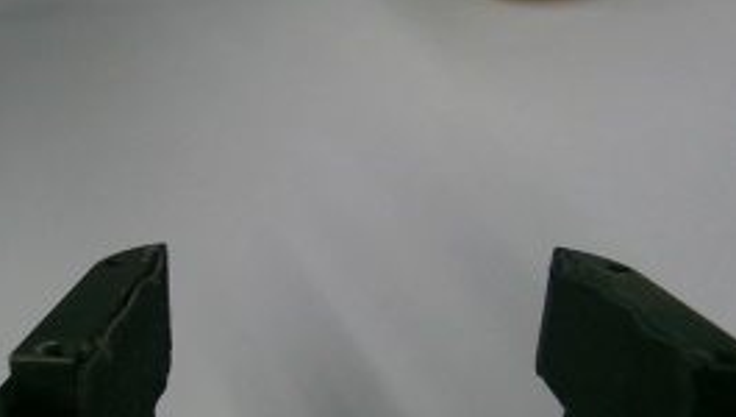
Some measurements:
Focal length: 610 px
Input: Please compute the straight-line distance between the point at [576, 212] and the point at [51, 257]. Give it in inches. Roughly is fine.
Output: 7 in
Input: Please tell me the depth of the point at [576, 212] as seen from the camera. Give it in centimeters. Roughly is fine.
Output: 21 cm
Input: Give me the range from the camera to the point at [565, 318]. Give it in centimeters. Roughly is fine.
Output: 10 cm
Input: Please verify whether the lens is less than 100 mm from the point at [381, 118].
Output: no
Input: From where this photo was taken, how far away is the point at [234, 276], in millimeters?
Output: 200 mm
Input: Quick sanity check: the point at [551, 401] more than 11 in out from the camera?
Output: no
